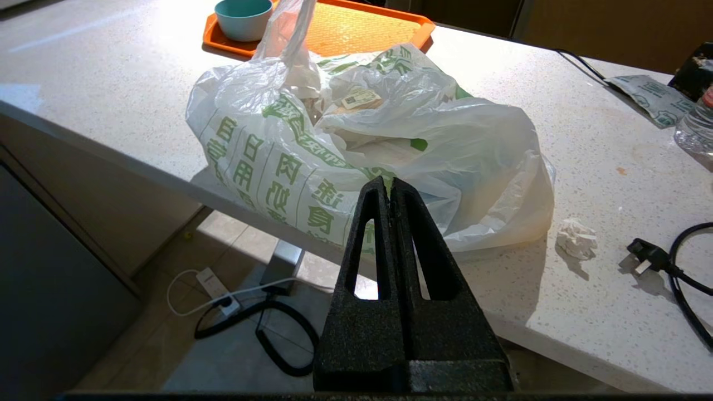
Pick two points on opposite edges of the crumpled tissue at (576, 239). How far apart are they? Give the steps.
Physical span ≈ 3.4 cm
Opposite edges: (567, 254), (585, 226)
Apparent span = √((585 - 567)² + (254 - 226)²) = 33 px
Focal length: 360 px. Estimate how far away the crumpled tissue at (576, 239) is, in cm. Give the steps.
Distance = focal length × physical span / apparent span = 360 × 3.4 / 33 = 37.1 cm
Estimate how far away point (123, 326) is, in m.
1.11
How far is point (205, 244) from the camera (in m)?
1.36
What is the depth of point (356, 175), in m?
0.33
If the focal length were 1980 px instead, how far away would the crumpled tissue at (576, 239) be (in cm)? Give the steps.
Distance = focal length × physical span / apparent span = 1980 × 3.4 / 33 = 204.0 cm
